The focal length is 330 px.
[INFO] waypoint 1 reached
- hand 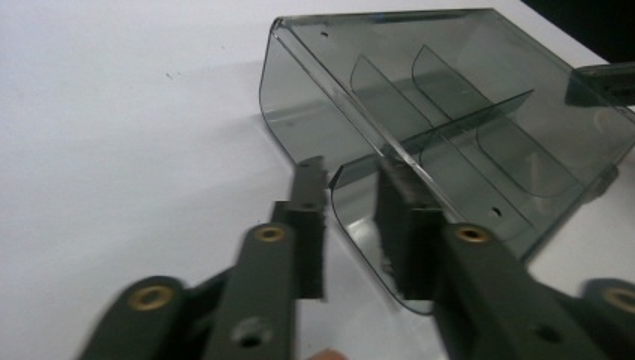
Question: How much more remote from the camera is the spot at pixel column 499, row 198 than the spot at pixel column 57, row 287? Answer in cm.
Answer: 8.3

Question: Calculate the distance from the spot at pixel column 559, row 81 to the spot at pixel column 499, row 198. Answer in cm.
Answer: 9.7

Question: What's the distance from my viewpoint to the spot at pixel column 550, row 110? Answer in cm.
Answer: 21.6

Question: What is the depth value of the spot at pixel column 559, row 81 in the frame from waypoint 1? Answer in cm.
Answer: 20.9

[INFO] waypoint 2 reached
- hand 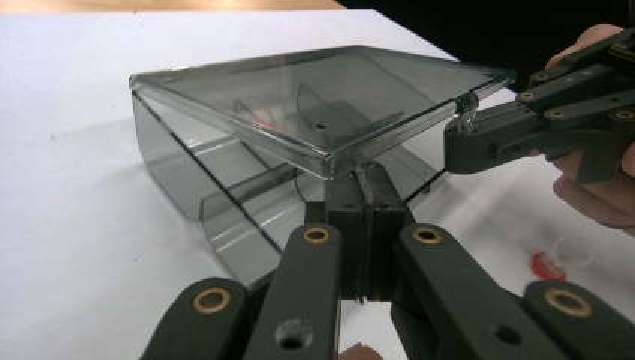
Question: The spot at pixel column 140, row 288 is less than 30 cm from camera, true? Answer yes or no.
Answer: Yes.

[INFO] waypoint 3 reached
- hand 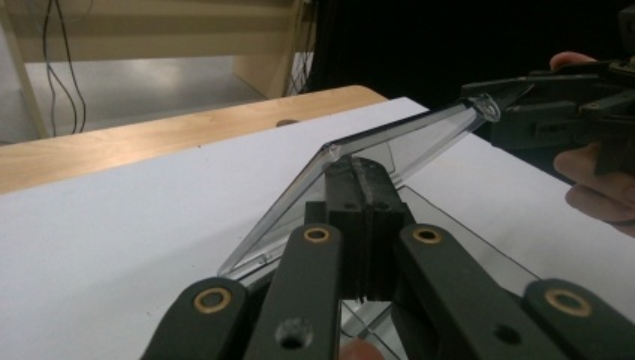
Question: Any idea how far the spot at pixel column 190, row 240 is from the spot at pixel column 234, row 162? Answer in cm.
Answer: 11.0

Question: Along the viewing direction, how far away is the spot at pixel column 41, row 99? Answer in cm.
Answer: 136.4

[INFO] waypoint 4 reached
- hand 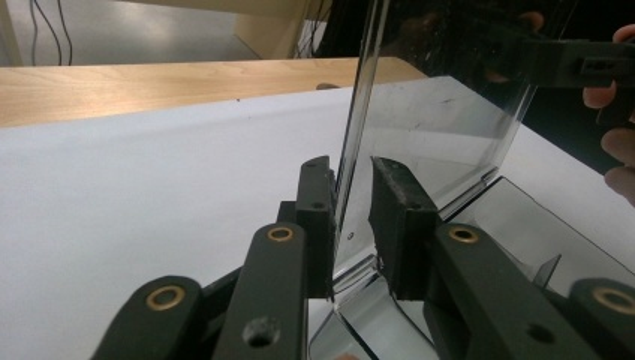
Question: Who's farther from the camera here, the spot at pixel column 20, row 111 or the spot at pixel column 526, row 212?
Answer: spot at pixel column 526, row 212

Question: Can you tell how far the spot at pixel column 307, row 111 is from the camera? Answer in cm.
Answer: 29.9

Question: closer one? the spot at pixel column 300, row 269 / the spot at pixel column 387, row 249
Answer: spot at pixel column 300, row 269

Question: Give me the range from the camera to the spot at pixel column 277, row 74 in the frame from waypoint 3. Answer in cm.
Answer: 188.8

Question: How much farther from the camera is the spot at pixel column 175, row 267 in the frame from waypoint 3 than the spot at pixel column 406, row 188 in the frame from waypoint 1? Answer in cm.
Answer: 14.8

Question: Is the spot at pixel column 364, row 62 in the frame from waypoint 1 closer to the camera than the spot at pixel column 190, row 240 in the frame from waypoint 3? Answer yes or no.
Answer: Yes.

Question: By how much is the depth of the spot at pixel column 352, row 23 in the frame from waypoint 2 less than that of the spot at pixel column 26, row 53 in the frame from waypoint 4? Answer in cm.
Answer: 75.5

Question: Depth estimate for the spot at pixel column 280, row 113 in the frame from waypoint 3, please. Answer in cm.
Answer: 48.9

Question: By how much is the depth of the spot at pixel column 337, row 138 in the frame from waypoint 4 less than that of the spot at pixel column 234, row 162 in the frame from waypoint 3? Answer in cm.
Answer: 5.4

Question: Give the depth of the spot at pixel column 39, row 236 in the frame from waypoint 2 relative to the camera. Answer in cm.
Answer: 13.7

